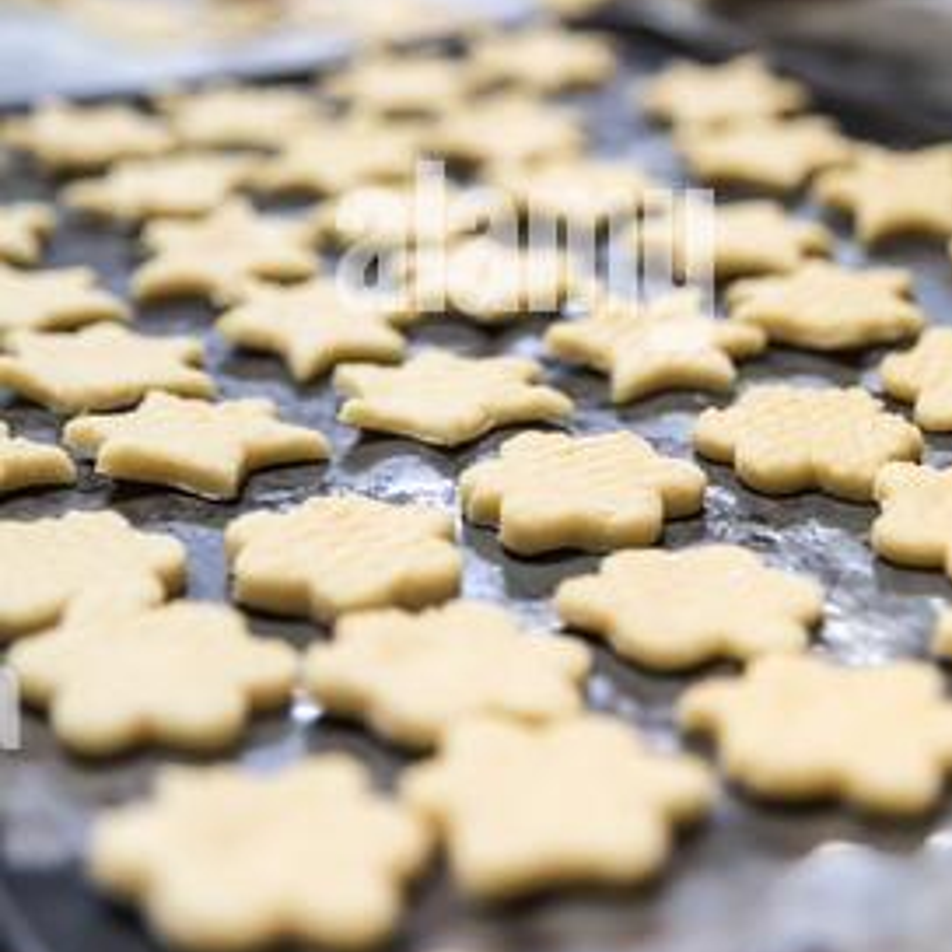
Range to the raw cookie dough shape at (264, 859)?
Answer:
Approx. 50.6 cm
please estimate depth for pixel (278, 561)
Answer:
Approx. 59.3 cm
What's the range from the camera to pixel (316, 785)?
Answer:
Approx. 52.4 cm
